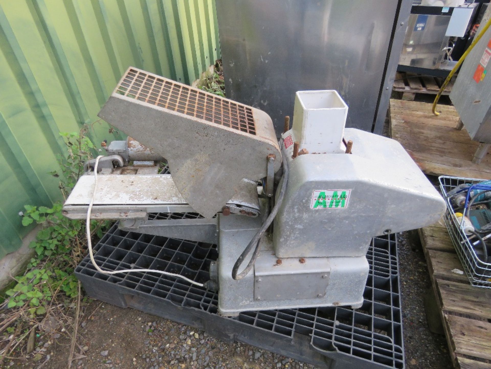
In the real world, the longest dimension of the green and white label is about 111 millimeters.
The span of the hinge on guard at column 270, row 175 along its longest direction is 125 millimeters.
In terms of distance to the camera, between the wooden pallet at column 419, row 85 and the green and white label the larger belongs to the wooden pallet.
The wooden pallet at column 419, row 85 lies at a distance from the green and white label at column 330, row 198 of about 2388 millimeters.
